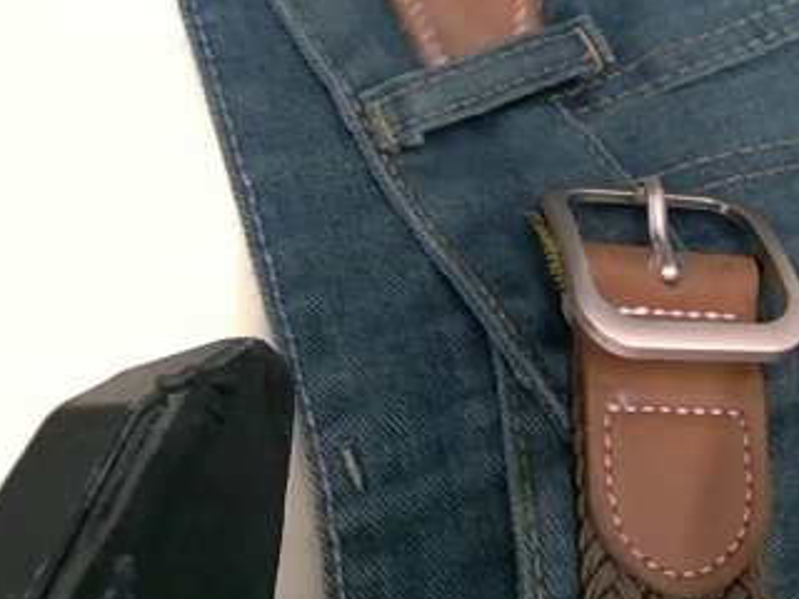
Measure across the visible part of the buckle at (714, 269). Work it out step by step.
Physical size ≈ 4.0 cm
Endpoints: (565, 269), (795, 269)
Apparent size = 795 − 565 = 230 px
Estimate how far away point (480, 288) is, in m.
0.169
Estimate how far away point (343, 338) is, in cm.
16.7
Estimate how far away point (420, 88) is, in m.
0.189
